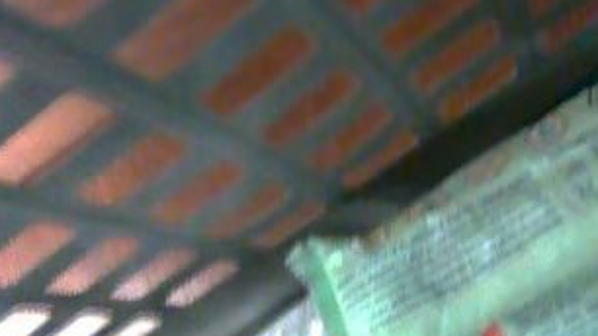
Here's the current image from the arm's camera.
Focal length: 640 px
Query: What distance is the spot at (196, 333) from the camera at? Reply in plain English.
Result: 23 cm or so.
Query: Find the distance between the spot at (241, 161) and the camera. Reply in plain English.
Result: Roughly 17 cm from the viewpoint.
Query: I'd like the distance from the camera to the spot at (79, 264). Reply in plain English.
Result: Approximately 18 cm.
